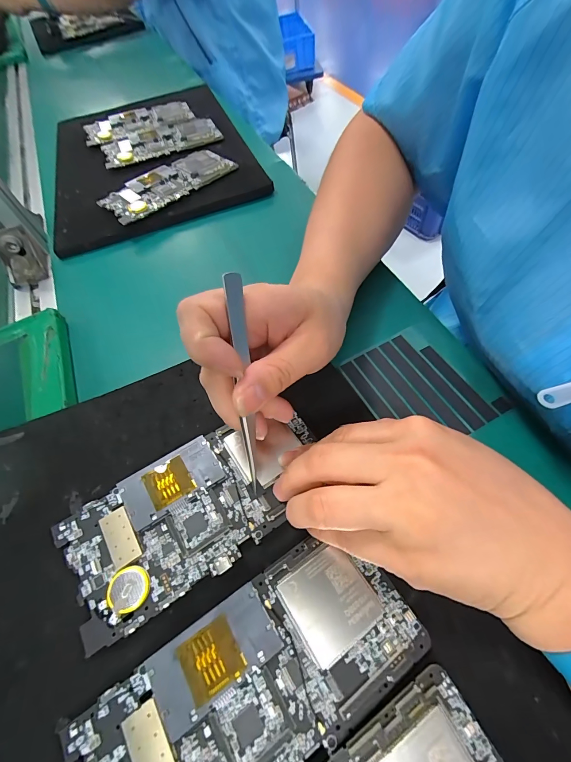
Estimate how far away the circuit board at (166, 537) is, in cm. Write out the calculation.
Edges: (78, 592), (313, 438)
Actual size ≈ 16.7 cm
Size in pixels = √((313 − 78)² + (592 − 438)²) = 281 px
Focal length ≈ 330 px
Depth = focal length × actual size / size in pixels = 330 × 16.7 / 281 = 19.6 cm
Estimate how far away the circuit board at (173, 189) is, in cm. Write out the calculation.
Edges: (113, 215), (227, 158)
Actual size ≈ 15.1 cm
Size in pixels = √((227 − 113)² + (215 − 158)²) = 127 px
Depth = focal length × actual size / size in pixels = 330 × 15.1 / 127 = 39.2 cm
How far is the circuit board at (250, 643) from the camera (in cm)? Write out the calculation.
Edges: (74, 761), (348, 557)
Actual size ≈ 15.7 cm
Size in pixels = √((348 − 74)² + (761 − 557)²) = 342 px
Depth = focal length × actual size / size in pixels = 330 × 15.7 / 342 = 15.1 cm
